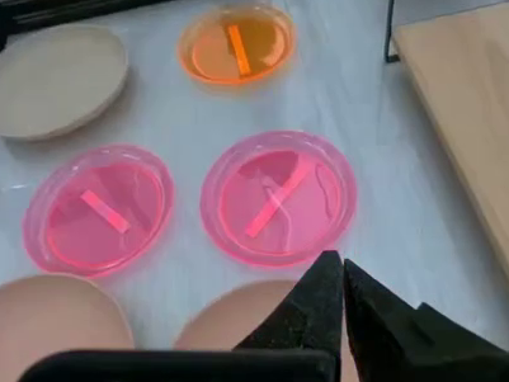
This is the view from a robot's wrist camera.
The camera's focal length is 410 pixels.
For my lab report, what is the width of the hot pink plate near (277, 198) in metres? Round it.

0.16 m.

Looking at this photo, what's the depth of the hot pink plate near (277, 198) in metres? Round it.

0.42 m.

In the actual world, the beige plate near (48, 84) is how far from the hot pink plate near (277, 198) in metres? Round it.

0.36 m.

